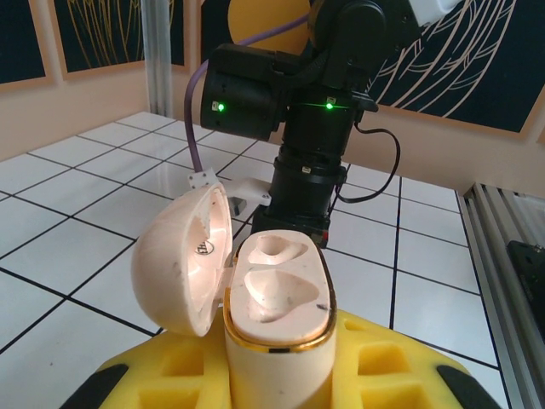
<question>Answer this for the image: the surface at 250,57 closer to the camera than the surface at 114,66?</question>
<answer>yes</answer>
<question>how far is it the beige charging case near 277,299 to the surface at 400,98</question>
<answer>Taking depth into account, the beige charging case near 277,299 and the surface at 400,98 are 67.3 cm apart.</answer>
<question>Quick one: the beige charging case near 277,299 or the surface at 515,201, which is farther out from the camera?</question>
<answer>In terms of distance to the camera, between the surface at 515,201 and the beige charging case near 277,299 the larger belongs to the surface at 515,201.</answer>
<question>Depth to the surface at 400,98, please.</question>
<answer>The distance from the camera to the surface at 400,98 is 65.2 cm.</answer>
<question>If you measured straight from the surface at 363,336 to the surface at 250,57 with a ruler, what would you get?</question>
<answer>Going straight from the surface at 363,336 to the surface at 250,57 covers 22.7 cm.</answer>
